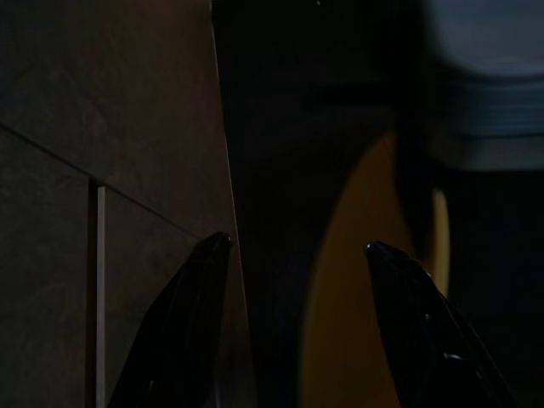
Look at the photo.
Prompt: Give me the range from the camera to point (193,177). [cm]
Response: Looks like 54 centimeters.

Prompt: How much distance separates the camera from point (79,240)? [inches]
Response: Maybe 10 inches.

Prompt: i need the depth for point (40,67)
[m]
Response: Roughly 0.24 meters.

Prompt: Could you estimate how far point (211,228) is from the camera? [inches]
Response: The camera is 23 inches from point (211,228).

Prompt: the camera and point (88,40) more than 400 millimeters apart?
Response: no

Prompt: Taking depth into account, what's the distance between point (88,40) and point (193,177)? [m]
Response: The distance is about 0.26 meters.

